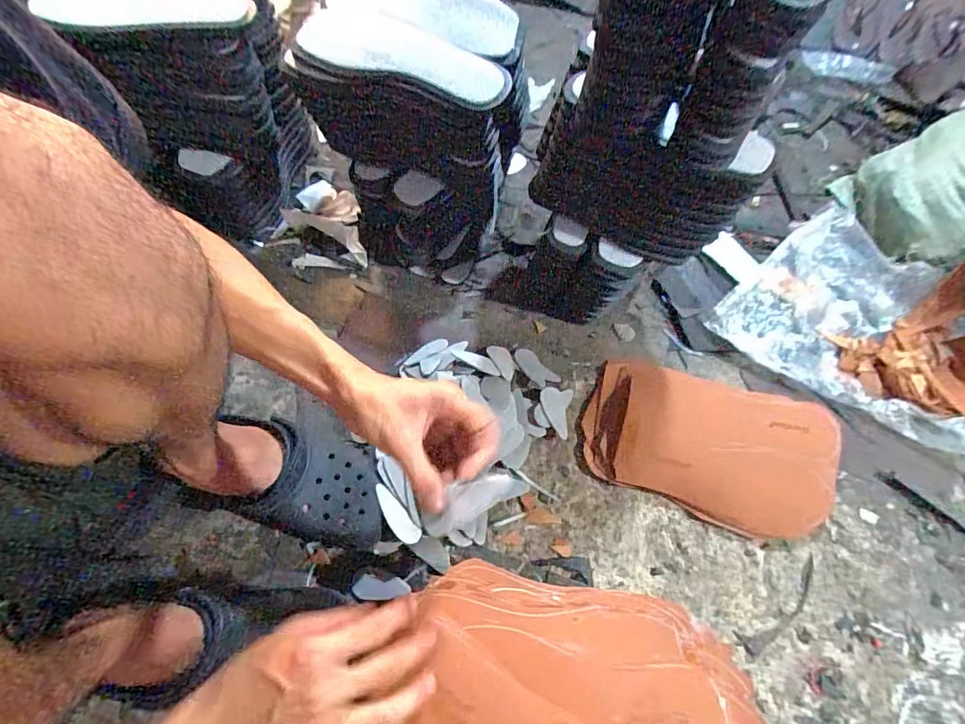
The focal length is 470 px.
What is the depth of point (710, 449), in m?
0.585
